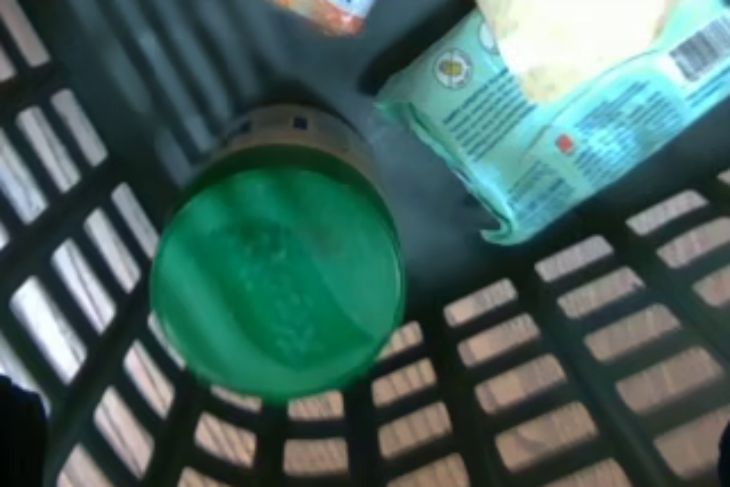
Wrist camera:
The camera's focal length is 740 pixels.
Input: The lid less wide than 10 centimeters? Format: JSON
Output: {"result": true}
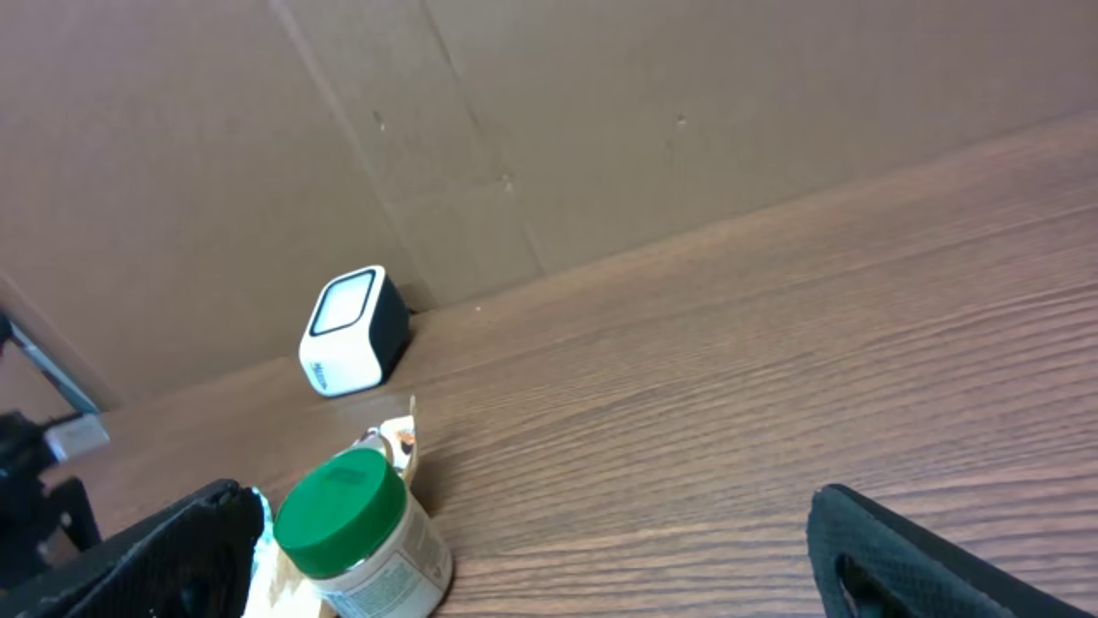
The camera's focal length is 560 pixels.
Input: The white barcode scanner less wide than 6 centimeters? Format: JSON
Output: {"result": false}
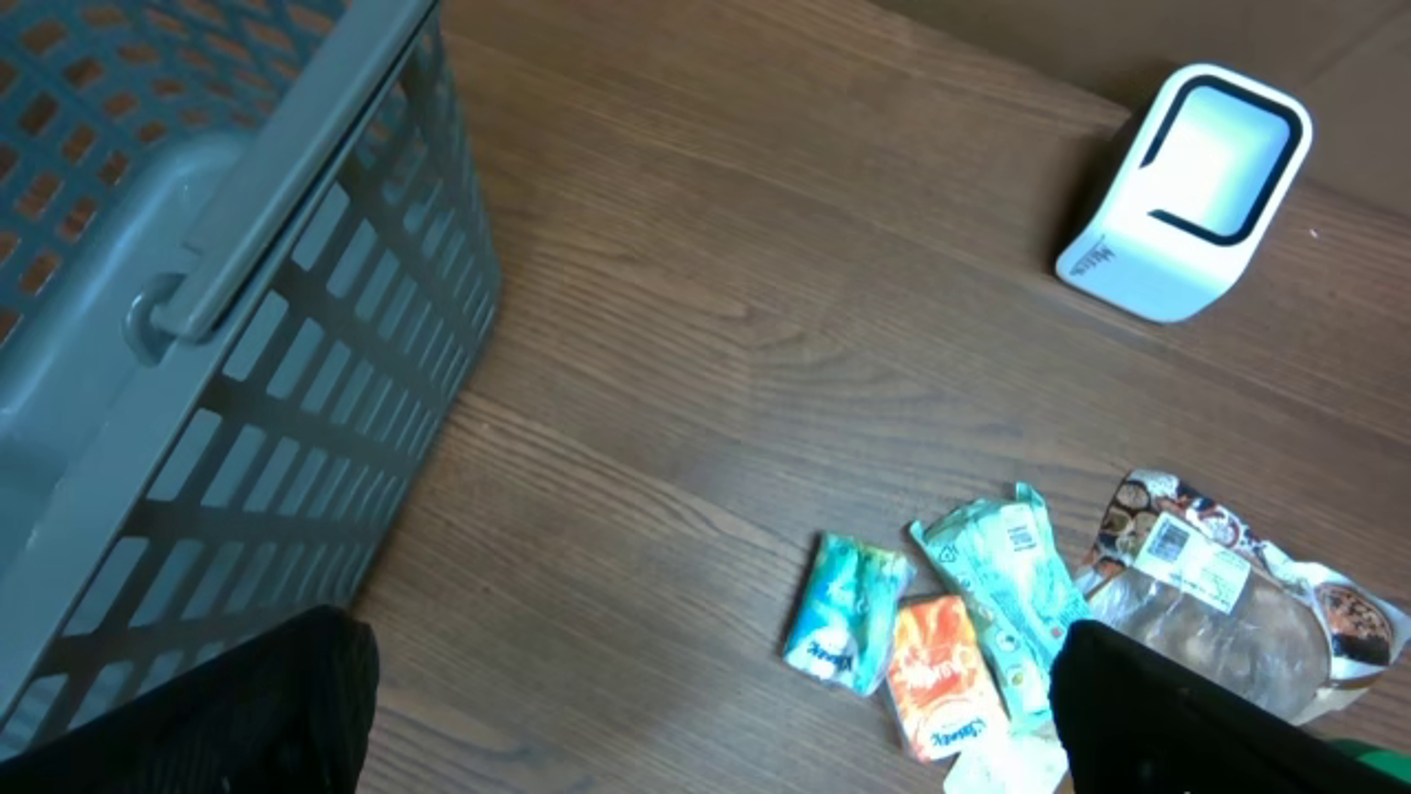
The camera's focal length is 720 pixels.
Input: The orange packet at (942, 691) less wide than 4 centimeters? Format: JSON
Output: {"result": false}
